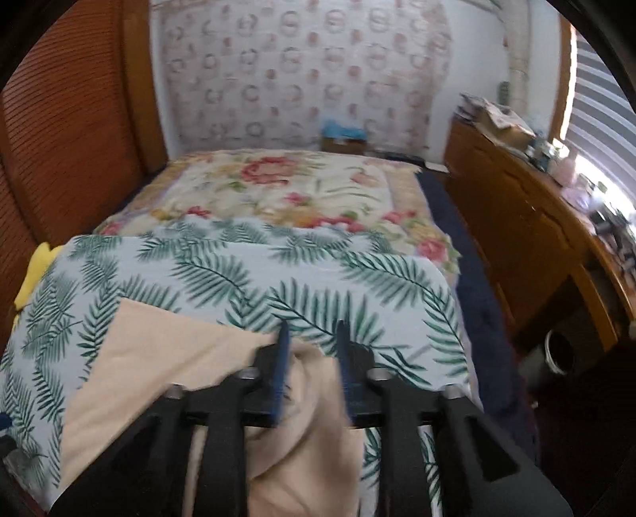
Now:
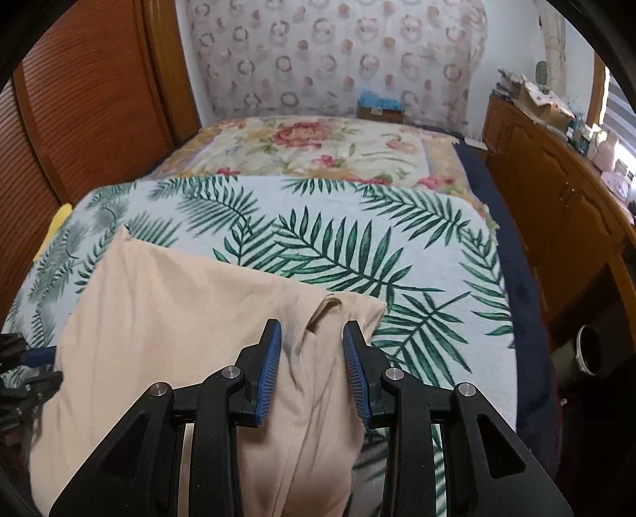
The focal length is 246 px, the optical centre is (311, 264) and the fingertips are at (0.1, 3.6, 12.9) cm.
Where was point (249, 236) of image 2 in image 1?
[247, 308]
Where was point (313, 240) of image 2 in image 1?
[304, 312]
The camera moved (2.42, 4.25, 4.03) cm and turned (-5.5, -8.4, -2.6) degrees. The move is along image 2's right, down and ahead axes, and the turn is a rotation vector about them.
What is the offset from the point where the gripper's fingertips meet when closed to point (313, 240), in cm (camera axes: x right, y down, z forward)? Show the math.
Same point in image 1: (304, 312)
Lens distortion: small
Without the rotation = (304, 312) rotated by (5.5, 8.4, 2.6) degrees = (338, 288)
Parallax in y = 288 - 240 = 48 px
Pixels from centre = 288 - 264 = 24 px
Depth = (focal length × move down - pixels from centre × move ahead) / parallax = (246 × 4.25 - 24 × 4.03) / 48 = (1045.5 - 96.72) / 48 = 948.78 / 48 = 19.8 cm
Right of the camera = (x - centre x) × depth / focal length = (313 - 311) × 19.8 / 246 = 0.2 cm
Down from the camera = (y - centre y) × depth / focal length = (240 - 264) × 19.8 / 246 = -1.9 cm
From the fingertips = (right, down, depth) - fingertips = (0.2, -1.9, 19.8) - (0.1, 3.6, 12.9) = (0.1, -5.5, 6.9) cm
Would the fingertips close on that exact spot? no
